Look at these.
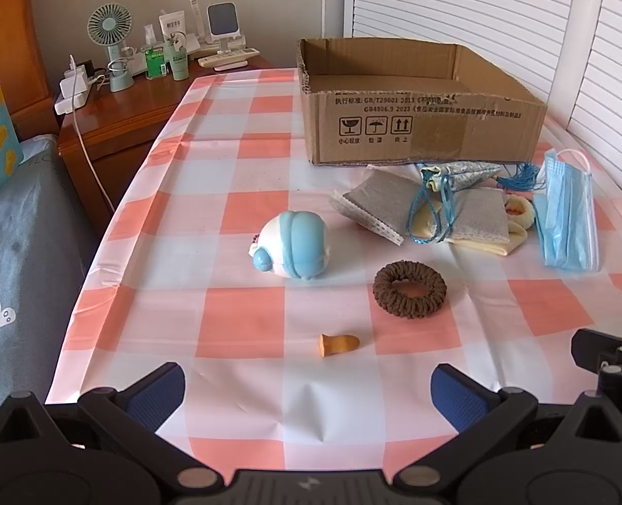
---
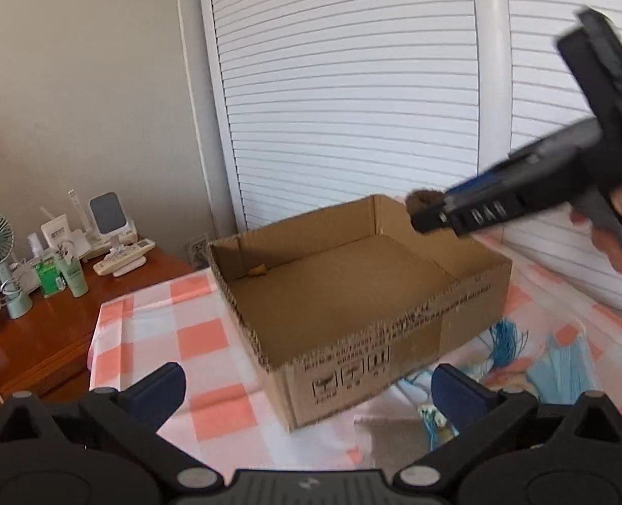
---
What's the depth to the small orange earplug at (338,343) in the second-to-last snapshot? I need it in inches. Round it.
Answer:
9
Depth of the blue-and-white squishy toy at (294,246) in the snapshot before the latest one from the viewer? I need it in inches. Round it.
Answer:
9
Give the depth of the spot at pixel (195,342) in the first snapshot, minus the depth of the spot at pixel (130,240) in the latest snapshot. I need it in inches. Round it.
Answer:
-21
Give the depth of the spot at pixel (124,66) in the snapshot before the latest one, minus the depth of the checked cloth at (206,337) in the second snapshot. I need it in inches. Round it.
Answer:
12
